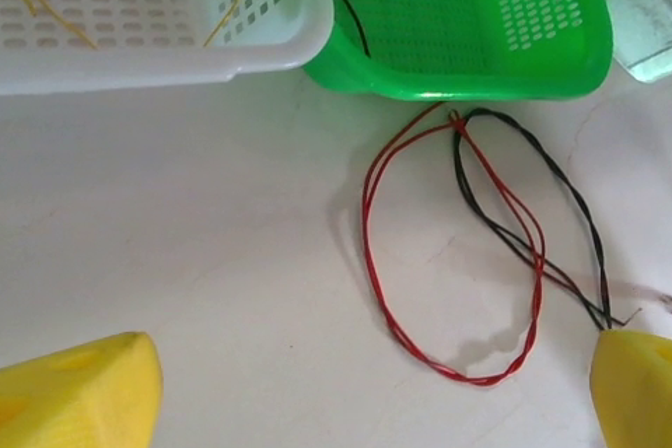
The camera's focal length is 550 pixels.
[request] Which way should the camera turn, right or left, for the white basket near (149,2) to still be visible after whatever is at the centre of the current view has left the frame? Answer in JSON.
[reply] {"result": "left"}
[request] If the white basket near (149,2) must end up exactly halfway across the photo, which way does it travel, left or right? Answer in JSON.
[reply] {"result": "right"}
